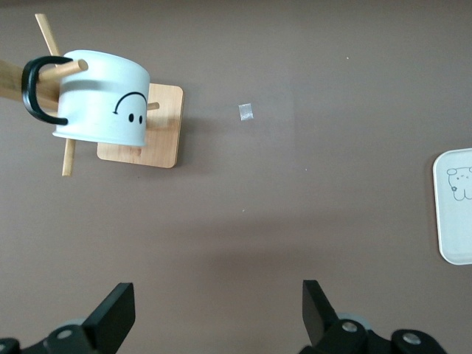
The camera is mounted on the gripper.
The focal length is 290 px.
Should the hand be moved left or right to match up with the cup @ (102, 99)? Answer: left
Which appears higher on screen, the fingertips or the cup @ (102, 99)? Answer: the cup @ (102, 99)
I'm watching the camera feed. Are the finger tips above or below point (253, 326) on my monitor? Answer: above
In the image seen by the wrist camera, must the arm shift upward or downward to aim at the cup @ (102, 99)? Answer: up
